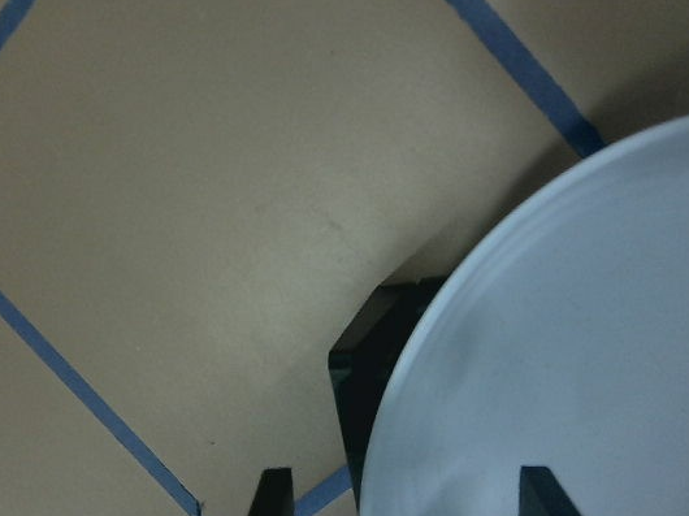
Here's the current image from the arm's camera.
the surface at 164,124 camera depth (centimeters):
24.6
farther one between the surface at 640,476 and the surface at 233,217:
surface at 233,217
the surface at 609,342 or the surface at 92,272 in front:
surface at 609,342
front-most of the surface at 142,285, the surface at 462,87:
surface at 462,87
